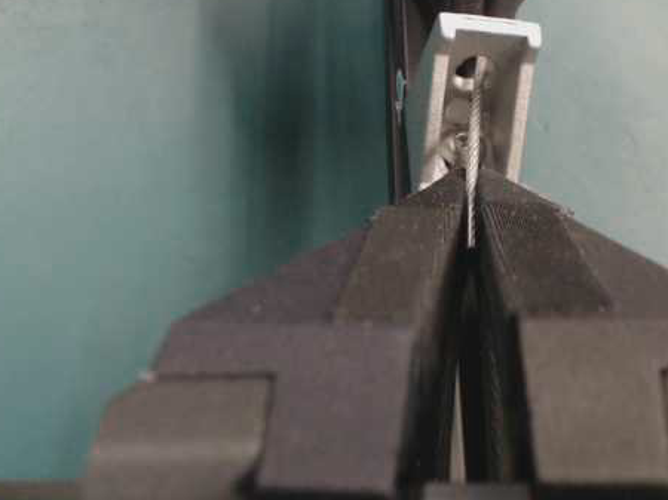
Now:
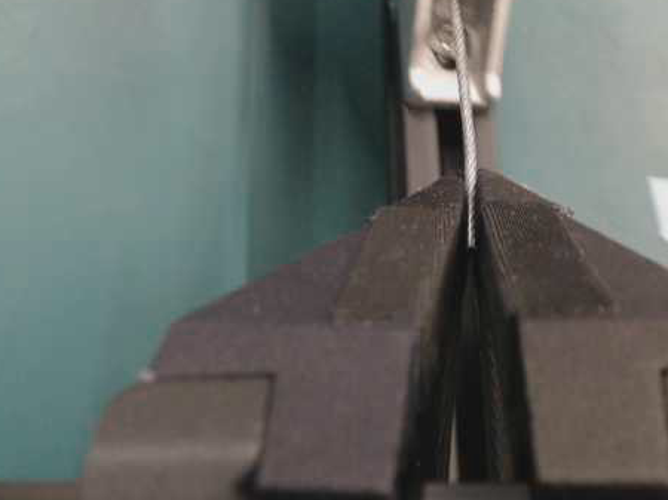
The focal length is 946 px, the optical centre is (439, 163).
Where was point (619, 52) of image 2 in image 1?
[639, 150]
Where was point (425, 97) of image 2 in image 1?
hidden
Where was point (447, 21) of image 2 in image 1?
[459, 127]
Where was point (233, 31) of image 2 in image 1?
[226, 130]
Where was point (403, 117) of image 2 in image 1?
hidden
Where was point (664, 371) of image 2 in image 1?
on the gripper
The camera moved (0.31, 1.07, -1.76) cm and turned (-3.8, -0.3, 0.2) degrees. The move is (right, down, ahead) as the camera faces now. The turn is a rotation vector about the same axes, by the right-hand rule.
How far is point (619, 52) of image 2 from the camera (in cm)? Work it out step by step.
Same point in image 1: (639, 150)
Lens distortion: small
With the camera's turn undone = (639, 150) rotated by (3.8, 0.3, -0.2) degrees = (645, 86)
Shift in y = 86 − 52 = 34 px
Pixels from centre = 86 − 163 = -77 px
Depth = (focal length × move down − pixels from centre × move ahead) ÷ shift = (946 × 1.07 − (-77) × (-1.76)) ÷ 34 = (1012.22 − 135.52) ÷ 34 = 876.7 ÷ 34 = 25.8 cm
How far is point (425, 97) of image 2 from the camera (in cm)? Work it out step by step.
Same point in image 1: hidden, so can't triangulate
Depth by eye ≈ 19.1 cm
